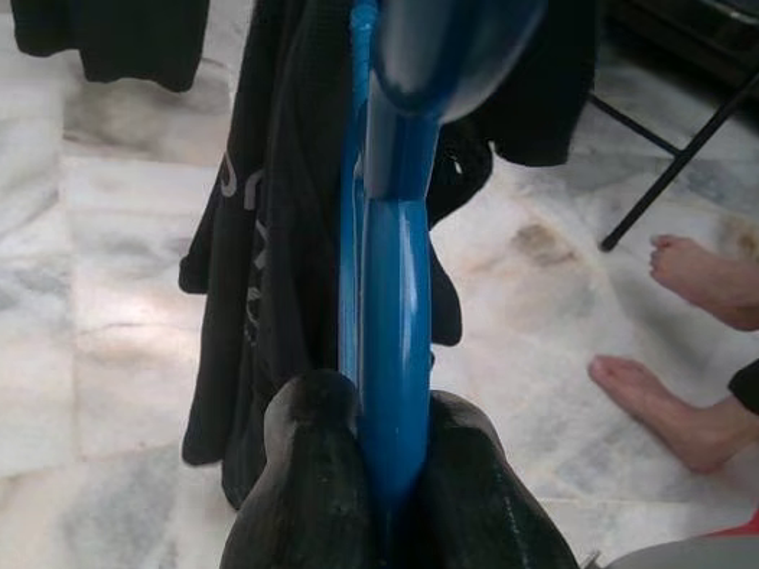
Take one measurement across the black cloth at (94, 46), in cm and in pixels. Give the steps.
True size ≈ 32.4 cm
Endpoints: (19, 46), (201, 46)
Apparent size = 201 − 19 = 182 px
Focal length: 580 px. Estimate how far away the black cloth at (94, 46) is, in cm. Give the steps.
Distance from the camera = focal length × true size / apparent size = 580 × 32.4 / 182 = 103.3 cm
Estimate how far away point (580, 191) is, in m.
1.163
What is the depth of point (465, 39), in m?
0.060
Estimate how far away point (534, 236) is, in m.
1.094
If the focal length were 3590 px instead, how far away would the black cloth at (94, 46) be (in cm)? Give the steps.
Distance from the camera = focal length × true size / apparent size = 3590 × 32.4 / 182 = 639.1 cm
